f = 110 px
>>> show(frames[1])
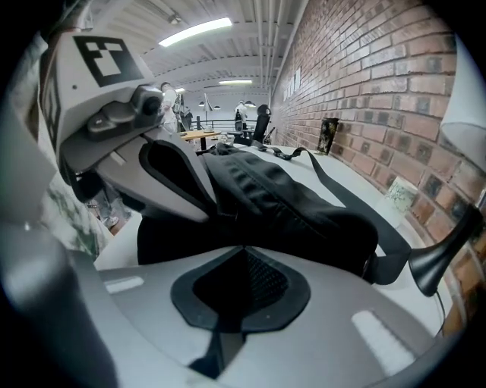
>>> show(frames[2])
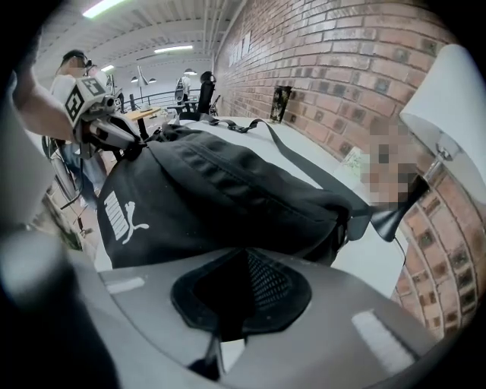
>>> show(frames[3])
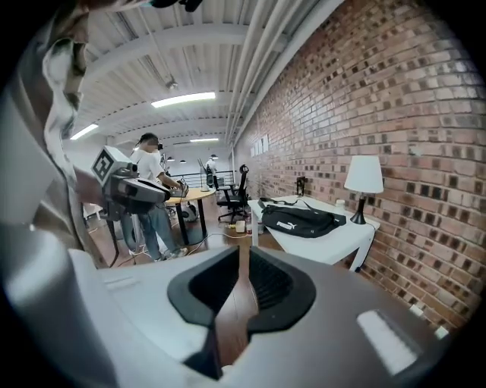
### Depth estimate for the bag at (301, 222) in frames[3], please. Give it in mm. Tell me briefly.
Estimated at 513 mm.

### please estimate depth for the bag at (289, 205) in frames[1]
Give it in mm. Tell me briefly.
94 mm.

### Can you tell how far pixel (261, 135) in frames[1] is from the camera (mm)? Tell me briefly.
1639 mm.

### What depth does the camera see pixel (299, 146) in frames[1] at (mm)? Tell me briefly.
Maybe 1096 mm.

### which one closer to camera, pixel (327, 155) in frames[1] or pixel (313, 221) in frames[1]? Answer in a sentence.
Pixel (313, 221) in frames[1] is the nearer one.

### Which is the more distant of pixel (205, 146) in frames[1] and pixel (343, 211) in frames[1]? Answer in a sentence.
Pixel (205, 146) in frames[1] is more distant.

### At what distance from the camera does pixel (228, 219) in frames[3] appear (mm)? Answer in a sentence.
Pixel (228, 219) in frames[3] sits about 2423 mm away.

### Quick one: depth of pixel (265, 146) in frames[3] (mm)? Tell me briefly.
Estimated at 2045 mm.

